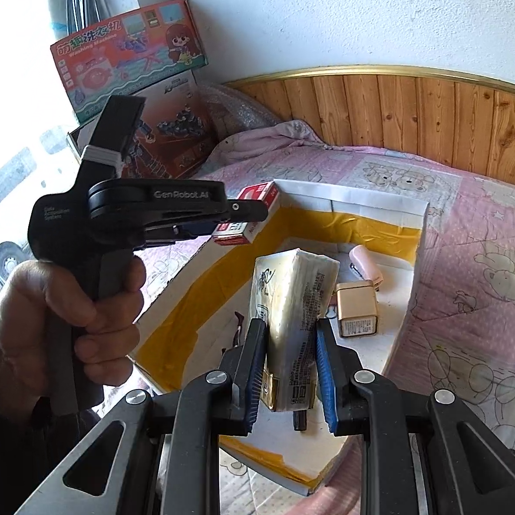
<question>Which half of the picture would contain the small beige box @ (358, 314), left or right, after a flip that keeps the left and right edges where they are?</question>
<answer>right</answer>
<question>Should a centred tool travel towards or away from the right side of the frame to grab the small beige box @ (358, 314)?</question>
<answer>towards</answer>
